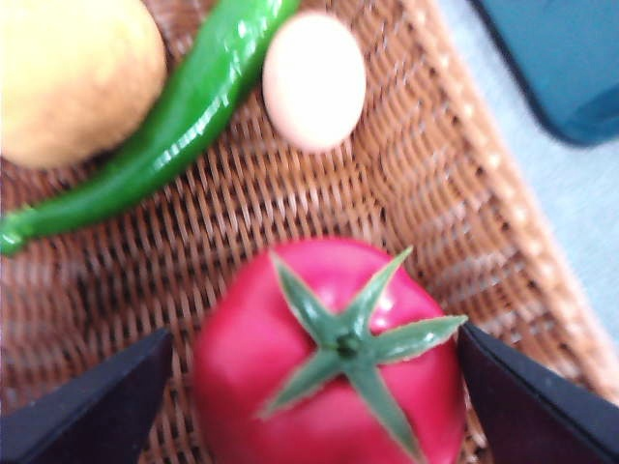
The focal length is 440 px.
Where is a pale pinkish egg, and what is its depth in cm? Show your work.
Position in the image: (315, 79)
Opposite edges: (262, 81), (366, 81)
Span in the image = 366 - 262 = 104 px
True span ≈ 4.4 cm
Depth = focal length · true span / span in the image = 440 · 4.4 / 104 = 18.6 cm
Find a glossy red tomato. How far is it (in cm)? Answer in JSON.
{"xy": [329, 358], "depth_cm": 10.9}
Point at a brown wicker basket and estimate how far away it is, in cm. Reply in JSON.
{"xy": [319, 194], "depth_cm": 20.4}
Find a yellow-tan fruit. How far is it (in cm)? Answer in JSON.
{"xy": [72, 77], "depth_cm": 14.2}
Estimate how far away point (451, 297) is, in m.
0.17
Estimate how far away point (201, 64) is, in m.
0.19
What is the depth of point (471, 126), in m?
0.15
